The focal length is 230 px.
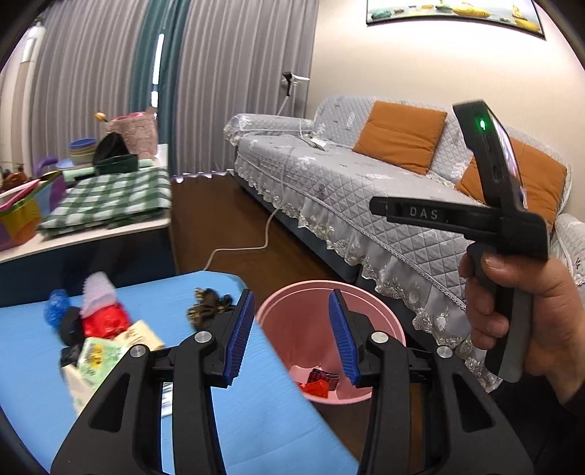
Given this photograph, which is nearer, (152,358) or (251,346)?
(152,358)

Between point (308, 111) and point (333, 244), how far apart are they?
1926mm

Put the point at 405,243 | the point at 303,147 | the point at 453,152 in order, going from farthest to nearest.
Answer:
the point at 303,147 > the point at 453,152 > the point at 405,243

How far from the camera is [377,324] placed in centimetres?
38.7

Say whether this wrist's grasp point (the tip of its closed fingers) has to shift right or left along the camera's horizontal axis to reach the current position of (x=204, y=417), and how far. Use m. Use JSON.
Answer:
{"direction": "left", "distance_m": 0.023}

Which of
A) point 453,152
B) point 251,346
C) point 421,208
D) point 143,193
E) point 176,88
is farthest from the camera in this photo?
point 176,88

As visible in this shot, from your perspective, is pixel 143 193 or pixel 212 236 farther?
pixel 212 236

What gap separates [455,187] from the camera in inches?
31.19

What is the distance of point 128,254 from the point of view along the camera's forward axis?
0.28 meters

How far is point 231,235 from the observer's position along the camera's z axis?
107.9cm

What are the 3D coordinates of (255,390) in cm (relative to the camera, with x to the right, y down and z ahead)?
(-4.1, 16.6, 20.4)

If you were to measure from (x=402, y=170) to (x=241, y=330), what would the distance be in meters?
1.09

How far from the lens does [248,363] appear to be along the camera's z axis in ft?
0.76

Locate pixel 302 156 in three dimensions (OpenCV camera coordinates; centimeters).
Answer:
(4.0, -35.1, 92.1)

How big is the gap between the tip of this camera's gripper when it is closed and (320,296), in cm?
32.2

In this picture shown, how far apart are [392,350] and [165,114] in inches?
84.86

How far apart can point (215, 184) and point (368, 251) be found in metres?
1.54

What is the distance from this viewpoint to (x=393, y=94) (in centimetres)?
119.8

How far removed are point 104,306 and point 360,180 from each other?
68.7 centimetres

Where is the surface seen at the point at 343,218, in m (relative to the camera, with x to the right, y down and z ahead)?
(0.164, -0.066, 0.720)

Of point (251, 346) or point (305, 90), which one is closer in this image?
point (251, 346)

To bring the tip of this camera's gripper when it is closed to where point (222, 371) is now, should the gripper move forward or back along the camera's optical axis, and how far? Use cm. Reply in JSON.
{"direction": "back", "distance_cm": 6.8}

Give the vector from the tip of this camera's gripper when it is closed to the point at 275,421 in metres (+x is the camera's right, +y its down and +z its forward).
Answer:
(-0.017, 0.152, 0.042)

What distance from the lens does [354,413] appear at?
411mm

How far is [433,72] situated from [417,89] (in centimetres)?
17.5

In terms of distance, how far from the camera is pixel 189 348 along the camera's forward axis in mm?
67

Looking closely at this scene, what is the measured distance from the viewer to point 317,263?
95.1 cm
